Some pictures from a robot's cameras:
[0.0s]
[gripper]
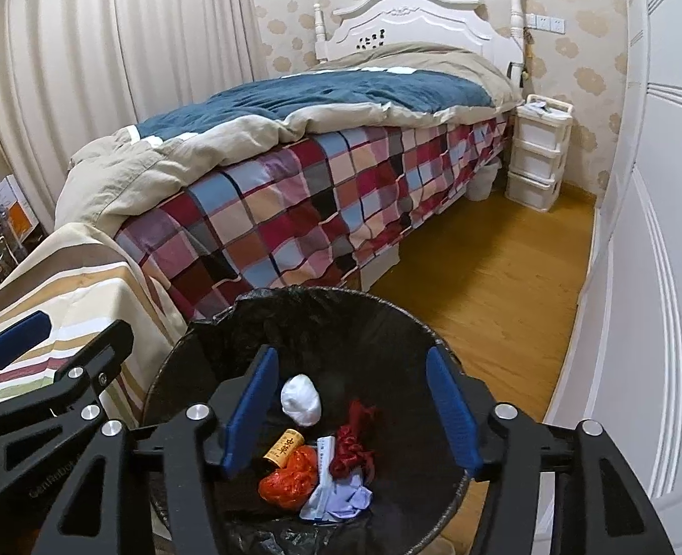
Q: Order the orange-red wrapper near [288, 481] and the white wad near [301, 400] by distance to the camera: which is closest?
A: The orange-red wrapper
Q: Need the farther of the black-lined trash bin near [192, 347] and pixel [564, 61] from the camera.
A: Pixel [564, 61]
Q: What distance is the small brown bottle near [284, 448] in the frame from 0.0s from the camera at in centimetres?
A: Roughly 28.2cm
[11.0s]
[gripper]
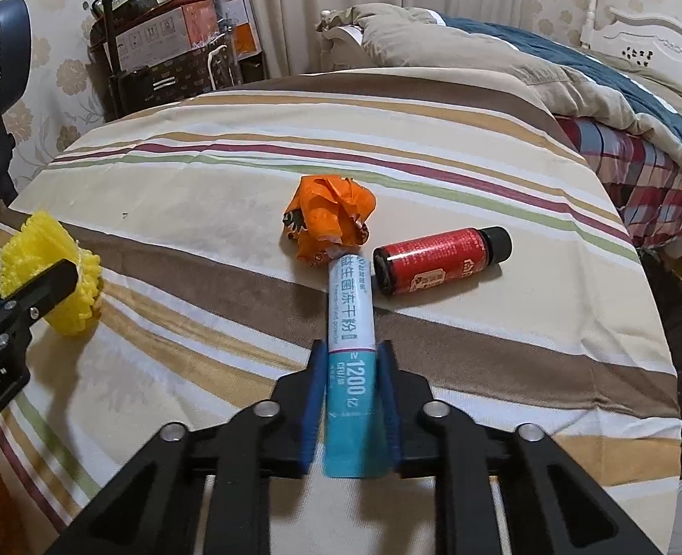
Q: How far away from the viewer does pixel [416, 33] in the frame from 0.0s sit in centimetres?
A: Roughly 146.8cm
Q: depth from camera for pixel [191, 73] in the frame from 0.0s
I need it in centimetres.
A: Roughly 159.9cm
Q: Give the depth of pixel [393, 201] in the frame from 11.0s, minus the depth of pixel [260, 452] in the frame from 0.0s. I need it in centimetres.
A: -9.2cm
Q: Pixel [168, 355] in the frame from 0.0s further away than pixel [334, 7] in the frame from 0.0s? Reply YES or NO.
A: NO
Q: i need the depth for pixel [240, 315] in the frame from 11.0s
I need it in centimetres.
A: Roughly 14.3cm
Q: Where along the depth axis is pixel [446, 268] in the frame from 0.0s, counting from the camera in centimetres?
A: Roughly 114.0cm
